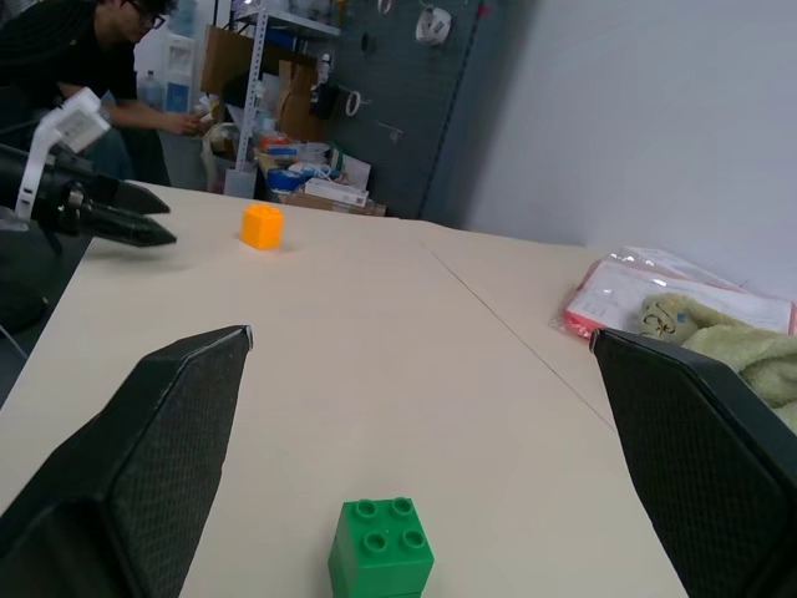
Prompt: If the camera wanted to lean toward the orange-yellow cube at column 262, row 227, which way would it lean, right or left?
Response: Left.

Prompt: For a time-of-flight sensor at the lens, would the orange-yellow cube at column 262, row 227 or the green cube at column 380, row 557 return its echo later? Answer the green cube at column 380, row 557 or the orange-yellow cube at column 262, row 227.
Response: The orange-yellow cube.

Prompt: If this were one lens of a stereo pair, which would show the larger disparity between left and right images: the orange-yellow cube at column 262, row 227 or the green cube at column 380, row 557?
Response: The green cube.

